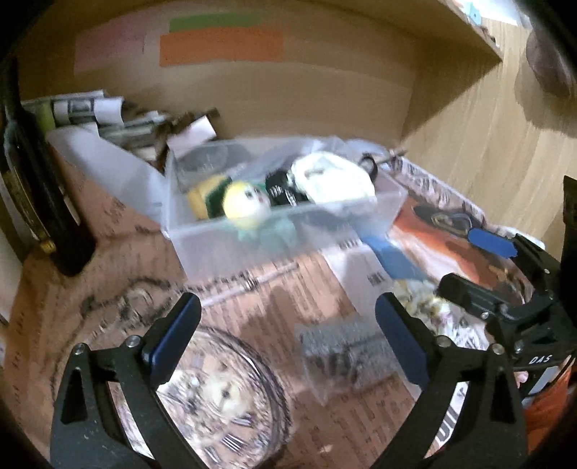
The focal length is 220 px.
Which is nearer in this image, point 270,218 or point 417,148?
point 270,218

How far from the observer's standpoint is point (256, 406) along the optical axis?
120 millimetres

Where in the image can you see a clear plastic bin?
[216, 249]

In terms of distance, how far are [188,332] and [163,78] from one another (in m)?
0.377

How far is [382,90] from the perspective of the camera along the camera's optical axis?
37.2cm

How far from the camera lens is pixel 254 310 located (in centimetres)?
18.6

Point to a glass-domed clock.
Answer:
(224, 397)

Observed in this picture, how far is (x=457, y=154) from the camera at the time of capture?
0.320 m

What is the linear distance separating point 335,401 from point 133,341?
0.139m

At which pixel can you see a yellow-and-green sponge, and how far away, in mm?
(204, 197), 232 mm

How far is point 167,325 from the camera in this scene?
75 millimetres

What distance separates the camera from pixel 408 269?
0.237 metres

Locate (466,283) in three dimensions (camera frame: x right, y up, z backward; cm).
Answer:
(10.5, -2.9, -9.7)

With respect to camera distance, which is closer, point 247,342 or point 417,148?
point 247,342

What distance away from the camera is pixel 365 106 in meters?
0.394

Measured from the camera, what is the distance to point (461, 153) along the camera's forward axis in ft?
1.021

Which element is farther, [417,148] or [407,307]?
[417,148]

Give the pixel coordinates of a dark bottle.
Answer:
(32, 188)

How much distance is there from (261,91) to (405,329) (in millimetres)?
394

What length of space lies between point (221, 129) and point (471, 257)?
46.7cm

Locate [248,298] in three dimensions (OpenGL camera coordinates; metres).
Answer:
(-0.036, -0.059, -0.194)

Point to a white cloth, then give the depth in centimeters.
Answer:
(335, 177), 22.7 centimeters
